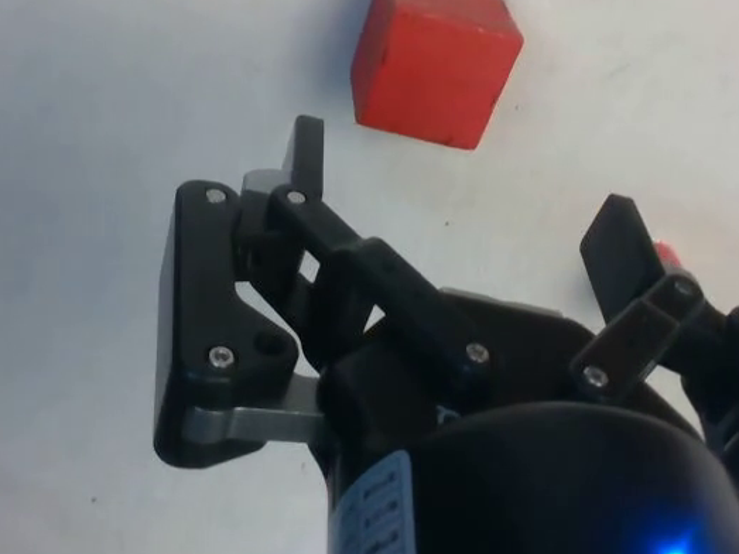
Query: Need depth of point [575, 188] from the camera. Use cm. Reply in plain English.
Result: 42.3 centimetres from the camera.
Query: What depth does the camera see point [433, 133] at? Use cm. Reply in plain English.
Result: It's 34.4 centimetres away.
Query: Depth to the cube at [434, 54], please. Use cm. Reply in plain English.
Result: The cube at [434, 54] sits about 32.3 centimetres away.
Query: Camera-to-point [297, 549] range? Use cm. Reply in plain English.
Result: I'd estimate 58.0 centimetres.
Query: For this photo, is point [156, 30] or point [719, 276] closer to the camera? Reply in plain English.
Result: Point [156, 30] is closer.
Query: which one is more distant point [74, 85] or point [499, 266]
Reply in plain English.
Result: It's point [499, 266].
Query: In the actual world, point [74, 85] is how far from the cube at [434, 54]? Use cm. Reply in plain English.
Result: It's about 16.1 centimetres.
